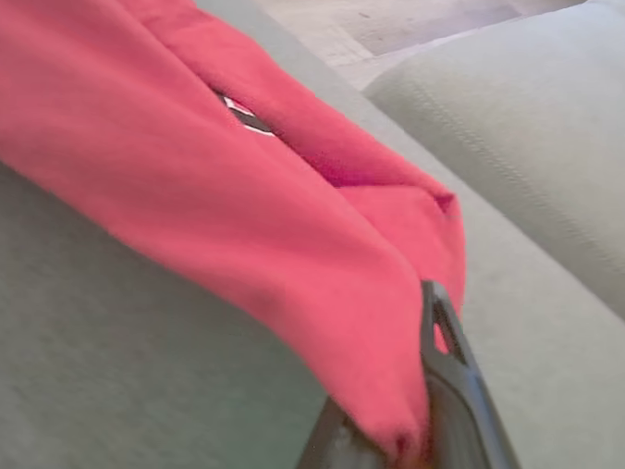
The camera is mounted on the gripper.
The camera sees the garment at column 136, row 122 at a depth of 5.1 in.
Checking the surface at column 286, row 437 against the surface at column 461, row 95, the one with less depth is the surface at column 286, row 437.
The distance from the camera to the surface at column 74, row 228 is 7.5 in.
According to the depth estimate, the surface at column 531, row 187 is 17.2 in from the camera.
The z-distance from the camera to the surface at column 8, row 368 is 6.2 in.
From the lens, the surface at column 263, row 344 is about 7.2 in away.
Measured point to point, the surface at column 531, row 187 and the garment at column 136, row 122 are 16.0 in apart.
